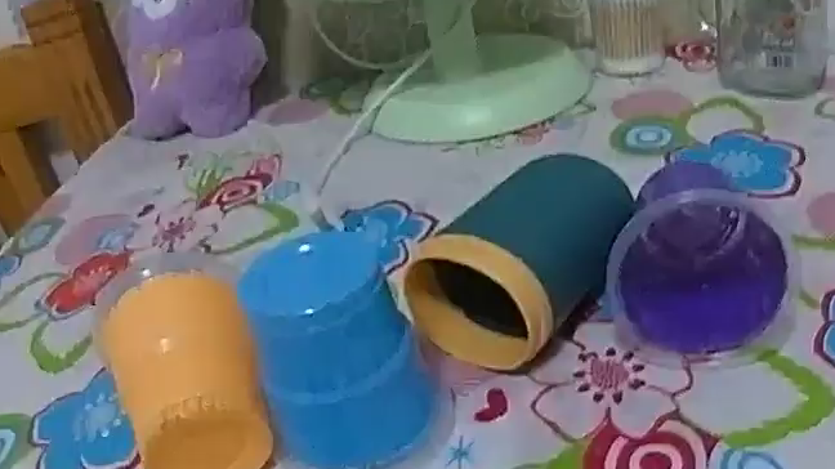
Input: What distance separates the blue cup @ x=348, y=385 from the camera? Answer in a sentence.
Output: The depth is 0.284 metres.
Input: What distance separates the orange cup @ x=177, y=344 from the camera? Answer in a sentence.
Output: The depth is 0.296 metres.
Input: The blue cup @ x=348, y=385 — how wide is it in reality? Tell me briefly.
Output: 0.059 metres
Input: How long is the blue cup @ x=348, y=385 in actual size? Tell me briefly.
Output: Roughly 0.093 metres at its longest.
